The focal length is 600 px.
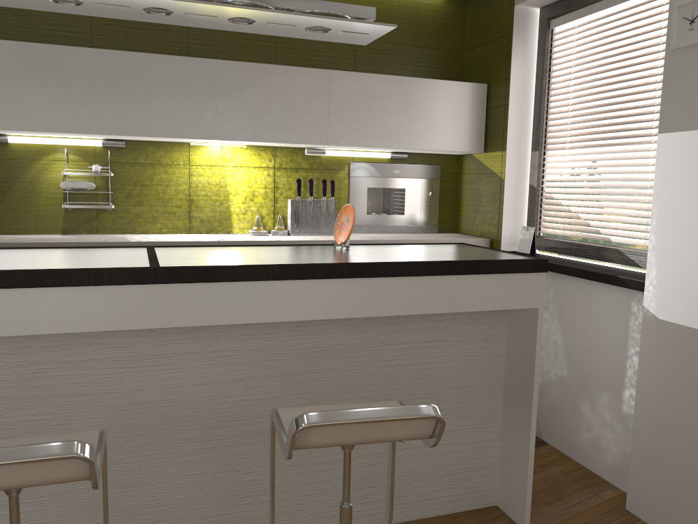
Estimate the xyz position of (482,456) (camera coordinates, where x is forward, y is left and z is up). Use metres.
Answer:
(2.64, -0.58, -0.85)

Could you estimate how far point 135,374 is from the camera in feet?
6.91

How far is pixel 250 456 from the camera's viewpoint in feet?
7.50

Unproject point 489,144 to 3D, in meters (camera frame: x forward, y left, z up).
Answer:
(3.87, -0.90, 0.75)

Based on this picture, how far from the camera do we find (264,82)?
3.38m

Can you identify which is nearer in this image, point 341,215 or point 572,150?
point 341,215

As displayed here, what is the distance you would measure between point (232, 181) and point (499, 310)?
1.91 metres

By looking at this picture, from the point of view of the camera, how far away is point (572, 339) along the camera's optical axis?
3172 mm

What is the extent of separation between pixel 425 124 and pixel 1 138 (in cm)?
240

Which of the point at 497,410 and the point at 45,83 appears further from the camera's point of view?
the point at 45,83

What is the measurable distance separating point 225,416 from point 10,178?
205 centimetres

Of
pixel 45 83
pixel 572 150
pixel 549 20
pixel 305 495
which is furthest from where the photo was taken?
pixel 572 150

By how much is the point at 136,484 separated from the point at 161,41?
248 cm

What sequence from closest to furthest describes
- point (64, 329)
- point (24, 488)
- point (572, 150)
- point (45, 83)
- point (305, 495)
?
point (64, 329), point (24, 488), point (305, 495), point (45, 83), point (572, 150)

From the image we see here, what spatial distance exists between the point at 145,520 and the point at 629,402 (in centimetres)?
215

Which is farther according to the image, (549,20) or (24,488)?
(549,20)

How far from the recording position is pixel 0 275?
1.74 meters

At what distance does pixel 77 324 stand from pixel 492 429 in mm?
1747

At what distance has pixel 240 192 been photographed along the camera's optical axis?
12.3 ft

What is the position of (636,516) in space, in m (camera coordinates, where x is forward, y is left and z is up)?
(2.64, -1.26, -1.11)

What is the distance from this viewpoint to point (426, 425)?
1.57 m

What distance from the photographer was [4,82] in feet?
9.73

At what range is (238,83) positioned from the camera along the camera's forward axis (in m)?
3.34
